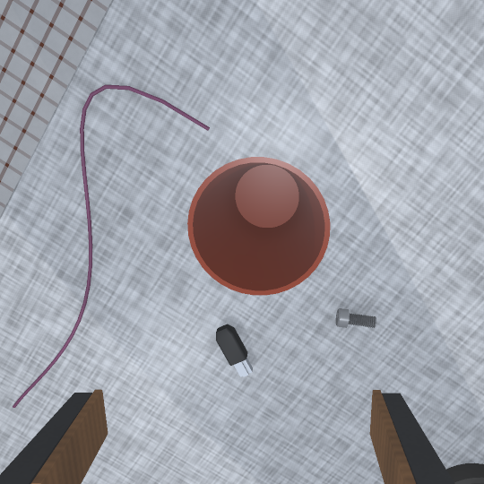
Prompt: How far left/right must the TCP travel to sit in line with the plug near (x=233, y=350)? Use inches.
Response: left: 1.1 in

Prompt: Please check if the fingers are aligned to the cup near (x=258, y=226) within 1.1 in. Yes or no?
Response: yes

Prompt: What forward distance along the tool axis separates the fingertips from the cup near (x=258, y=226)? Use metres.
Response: 0.252 m

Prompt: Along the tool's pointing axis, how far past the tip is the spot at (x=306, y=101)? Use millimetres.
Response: 254 mm

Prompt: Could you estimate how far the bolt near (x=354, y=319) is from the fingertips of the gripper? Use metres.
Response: 0.270 m

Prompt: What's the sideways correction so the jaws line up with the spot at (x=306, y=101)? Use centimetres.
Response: right: 3.1 cm

